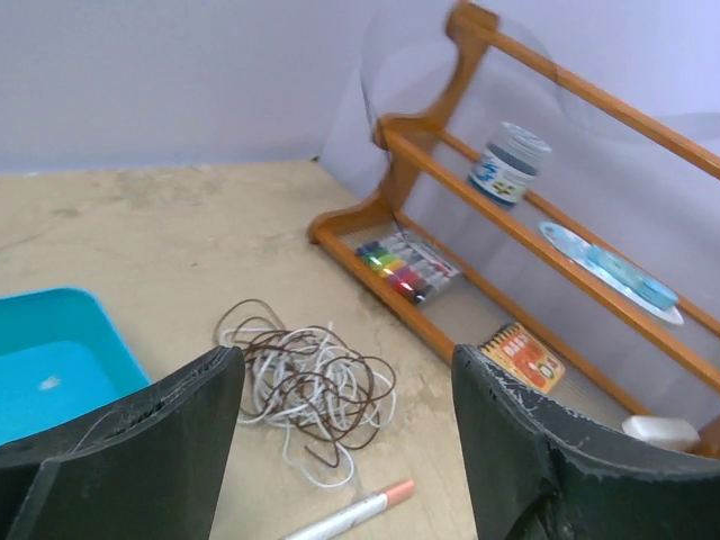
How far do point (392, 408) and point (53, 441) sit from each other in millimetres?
391

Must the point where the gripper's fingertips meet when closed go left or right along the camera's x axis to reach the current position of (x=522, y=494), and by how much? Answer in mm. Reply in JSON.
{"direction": "right", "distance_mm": 32}

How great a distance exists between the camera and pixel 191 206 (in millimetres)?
567

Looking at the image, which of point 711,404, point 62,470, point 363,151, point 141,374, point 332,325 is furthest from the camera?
point 363,151

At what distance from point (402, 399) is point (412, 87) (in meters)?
0.467

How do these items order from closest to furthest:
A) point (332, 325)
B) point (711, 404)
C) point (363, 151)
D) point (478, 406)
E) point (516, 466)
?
point (516, 466)
point (478, 406)
point (332, 325)
point (711, 404)
point (363, 151)

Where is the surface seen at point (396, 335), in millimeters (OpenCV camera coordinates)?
(41, 73, 534)

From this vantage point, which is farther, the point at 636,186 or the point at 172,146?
the point at 172,146

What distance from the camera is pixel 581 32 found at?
0.558 m

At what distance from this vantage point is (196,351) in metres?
0.408

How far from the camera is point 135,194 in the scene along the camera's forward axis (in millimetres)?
541

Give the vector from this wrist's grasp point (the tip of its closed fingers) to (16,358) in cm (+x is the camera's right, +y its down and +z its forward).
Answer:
(-23.5, 3.5, 19.0)

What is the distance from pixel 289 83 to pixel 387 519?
22.27 inches

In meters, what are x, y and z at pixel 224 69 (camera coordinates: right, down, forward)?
(-0.165, -0.245, 0.592)

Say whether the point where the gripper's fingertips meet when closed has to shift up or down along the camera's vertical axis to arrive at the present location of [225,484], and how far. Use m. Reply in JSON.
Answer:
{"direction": "down", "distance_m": 0.121}

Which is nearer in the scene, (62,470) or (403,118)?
(62,470)

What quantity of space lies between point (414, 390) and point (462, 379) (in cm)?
35.9

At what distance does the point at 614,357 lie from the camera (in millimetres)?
613

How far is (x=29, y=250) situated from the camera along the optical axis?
421 mm

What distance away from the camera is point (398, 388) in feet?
1.545

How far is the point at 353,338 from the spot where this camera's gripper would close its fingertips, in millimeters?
356

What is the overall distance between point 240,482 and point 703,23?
2.012ft

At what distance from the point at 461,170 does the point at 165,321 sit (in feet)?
1.241

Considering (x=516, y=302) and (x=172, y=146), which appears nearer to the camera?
(x=172, y=146)

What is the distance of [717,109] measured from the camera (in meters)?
0.494

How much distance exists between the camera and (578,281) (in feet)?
1.480

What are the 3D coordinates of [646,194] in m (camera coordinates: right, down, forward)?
(0.338, -0.090, 0.560)
